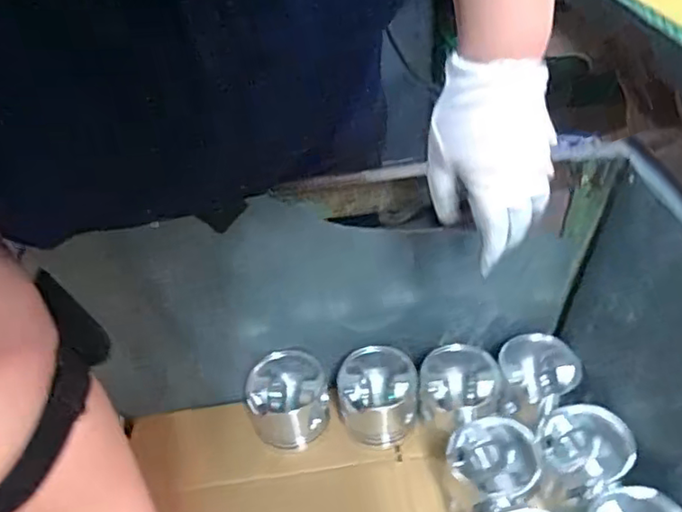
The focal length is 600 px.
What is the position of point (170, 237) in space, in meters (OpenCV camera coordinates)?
(-0.162, -0.018, 0.574)

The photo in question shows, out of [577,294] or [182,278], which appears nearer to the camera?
[182,278]

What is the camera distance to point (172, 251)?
1.919ft

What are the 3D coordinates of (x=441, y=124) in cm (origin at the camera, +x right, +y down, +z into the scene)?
(7.1, -9.2, 41.9)

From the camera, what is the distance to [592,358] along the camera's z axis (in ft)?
2.143

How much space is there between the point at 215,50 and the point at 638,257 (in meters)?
0.420

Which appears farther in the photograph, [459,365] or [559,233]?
[459,365]

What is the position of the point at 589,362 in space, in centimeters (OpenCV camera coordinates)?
(27.7, 11.9, 65.7)

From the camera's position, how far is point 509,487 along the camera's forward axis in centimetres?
57.5

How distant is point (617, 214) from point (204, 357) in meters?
0.490

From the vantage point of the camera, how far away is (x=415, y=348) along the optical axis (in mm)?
758

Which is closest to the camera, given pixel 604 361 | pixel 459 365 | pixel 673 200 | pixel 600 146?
pixel 673 200

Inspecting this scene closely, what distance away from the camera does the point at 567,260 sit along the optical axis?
64.9cm

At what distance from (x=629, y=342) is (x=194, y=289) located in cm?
44.5

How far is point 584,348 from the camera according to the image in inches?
26.12

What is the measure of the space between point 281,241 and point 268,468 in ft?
0.909

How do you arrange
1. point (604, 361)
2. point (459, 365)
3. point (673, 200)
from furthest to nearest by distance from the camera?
point (459, 365)
point (604, 361)
point (673, 200)

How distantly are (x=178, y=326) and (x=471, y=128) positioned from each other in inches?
16.38

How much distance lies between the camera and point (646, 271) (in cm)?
54.7

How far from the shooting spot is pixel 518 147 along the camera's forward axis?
419 millimetres

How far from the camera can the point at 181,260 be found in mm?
596

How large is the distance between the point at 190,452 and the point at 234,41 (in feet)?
1.577

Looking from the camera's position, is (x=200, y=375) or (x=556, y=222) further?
(x=200, y=375)
